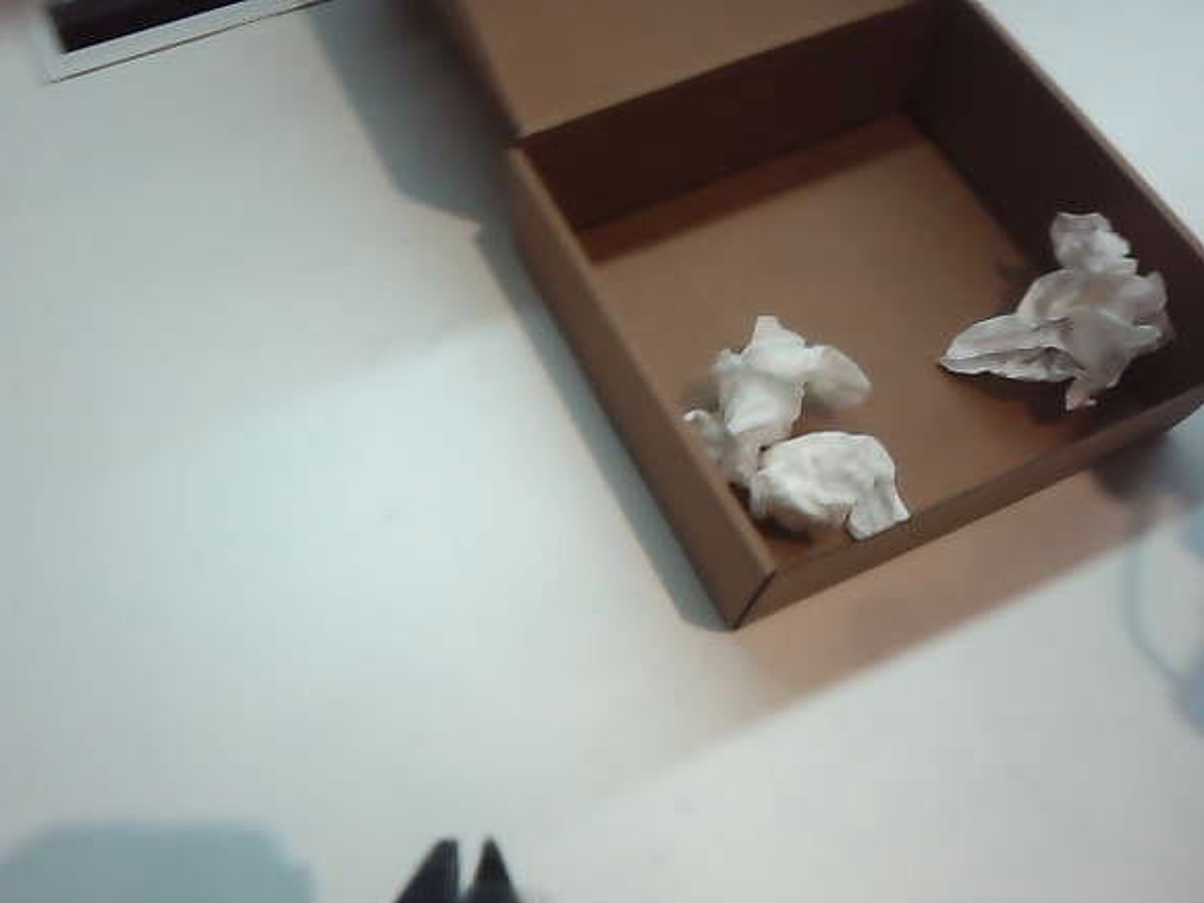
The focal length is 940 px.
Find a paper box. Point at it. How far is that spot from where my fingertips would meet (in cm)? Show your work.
Where the fingertips would meet: pixel (467, 878), depth ≈ 9.5 cm
Paper box: pixel (843, 167), depth ≈ 41.9 cm
Ahead = object depth - fingertip depth = 41.9 - 9.5 = 32.4 cm
Right of the fingertips ≈ 13.5 cm
Down from the fingertips ≈ -18.6 cm
Distance = √(ahead² + right² + down²) = √(32.4² + 13.5² + (-18.6)²) = 39.7 cm
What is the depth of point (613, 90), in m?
0.354
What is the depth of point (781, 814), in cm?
31.3
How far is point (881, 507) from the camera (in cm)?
34.0
